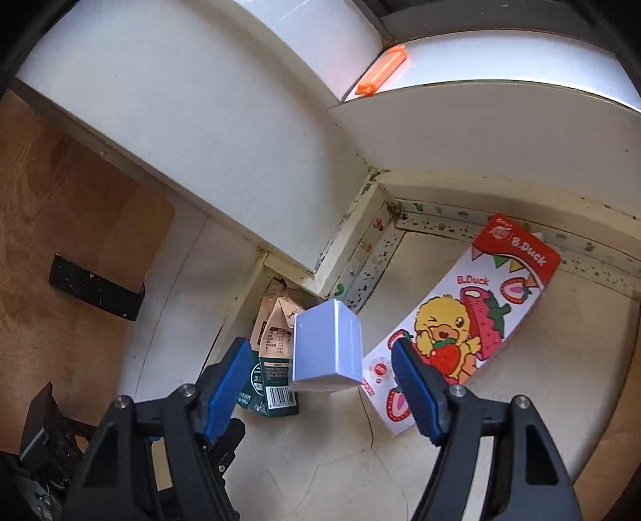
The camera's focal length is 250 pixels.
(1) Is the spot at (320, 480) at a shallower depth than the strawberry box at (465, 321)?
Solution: No.
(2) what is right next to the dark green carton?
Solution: a pale purple-blue block is right next to it.
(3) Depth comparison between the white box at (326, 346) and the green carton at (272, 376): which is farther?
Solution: The green carton.
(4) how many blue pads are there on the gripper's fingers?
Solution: two
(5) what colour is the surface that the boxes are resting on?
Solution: off-white
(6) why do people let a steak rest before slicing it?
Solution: resting helps the meat hold on to more of its juices when it's cut.
